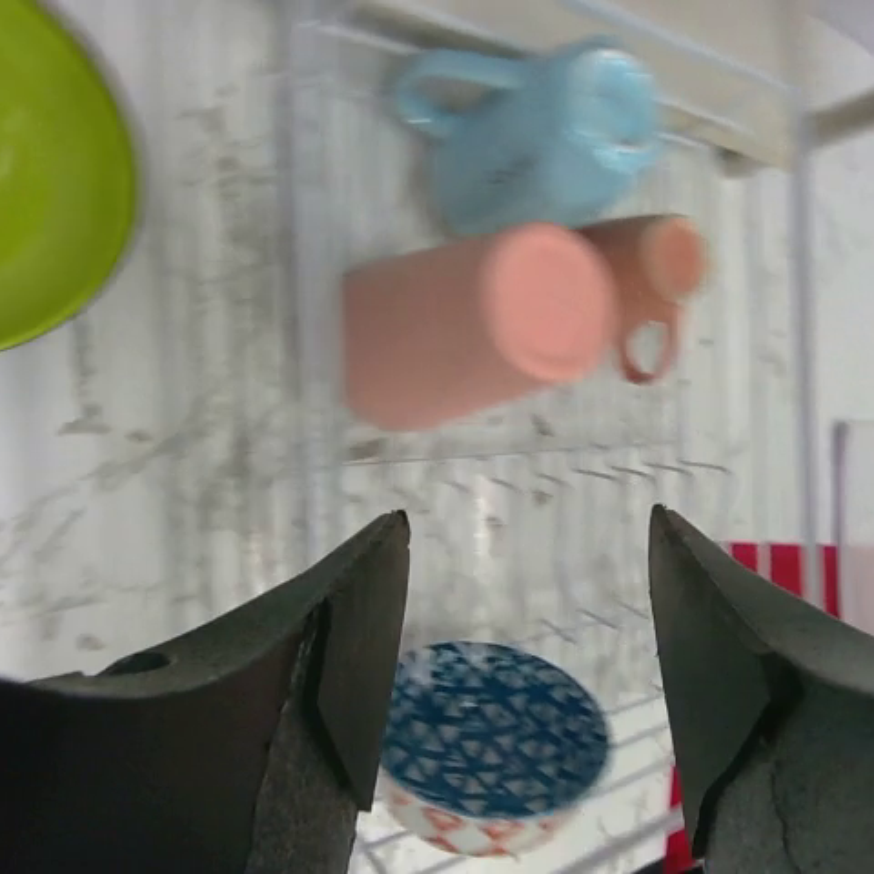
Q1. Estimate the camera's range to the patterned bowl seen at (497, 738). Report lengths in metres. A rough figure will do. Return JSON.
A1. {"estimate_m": 0.35}

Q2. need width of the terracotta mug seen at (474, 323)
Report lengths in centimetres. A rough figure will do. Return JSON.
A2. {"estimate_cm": 6}

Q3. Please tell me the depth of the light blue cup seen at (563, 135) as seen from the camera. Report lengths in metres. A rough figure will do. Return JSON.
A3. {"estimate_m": 0.30}

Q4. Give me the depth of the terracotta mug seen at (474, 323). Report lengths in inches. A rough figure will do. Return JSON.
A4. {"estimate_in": 10}

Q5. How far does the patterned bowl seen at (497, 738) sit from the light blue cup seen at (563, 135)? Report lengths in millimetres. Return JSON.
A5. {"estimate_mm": 283}

